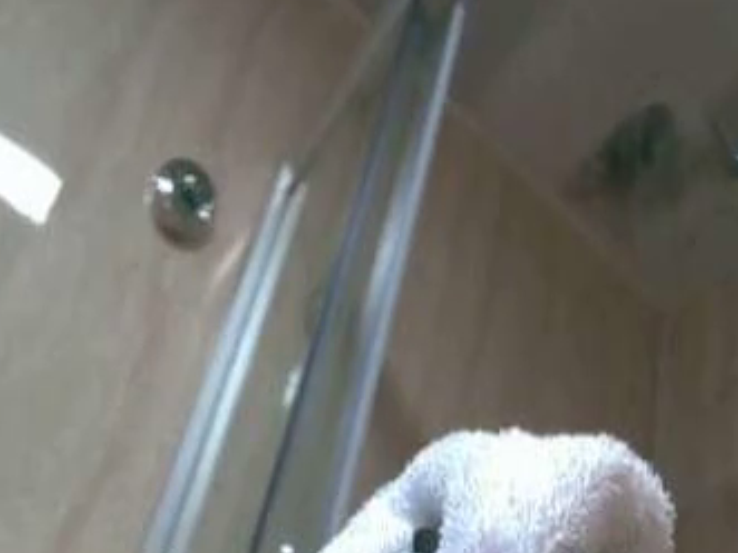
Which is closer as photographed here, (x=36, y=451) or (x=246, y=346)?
(x=36, y=451)

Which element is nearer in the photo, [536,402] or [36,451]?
[36,451]

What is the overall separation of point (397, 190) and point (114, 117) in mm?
548

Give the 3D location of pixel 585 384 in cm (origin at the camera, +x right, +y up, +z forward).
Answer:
(41.8, -15.5, 136.6)

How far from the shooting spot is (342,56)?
133.0cm

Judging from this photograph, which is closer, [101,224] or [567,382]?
[101,224]

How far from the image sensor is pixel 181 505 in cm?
91.5

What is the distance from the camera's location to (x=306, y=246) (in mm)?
1078

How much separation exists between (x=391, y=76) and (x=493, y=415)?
570 mm

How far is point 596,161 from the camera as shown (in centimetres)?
136.7

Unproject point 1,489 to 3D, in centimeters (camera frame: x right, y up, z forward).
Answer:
(-41.3, -18.1, 85.6)

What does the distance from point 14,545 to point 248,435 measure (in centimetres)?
28.0

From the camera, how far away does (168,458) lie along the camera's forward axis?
95.3 centimetres

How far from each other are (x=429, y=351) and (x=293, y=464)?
0.640 meters

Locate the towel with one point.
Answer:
(527, 513)

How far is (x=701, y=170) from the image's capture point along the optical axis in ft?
4.301

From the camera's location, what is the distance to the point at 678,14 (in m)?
1.147

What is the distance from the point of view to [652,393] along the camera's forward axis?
4.753ft
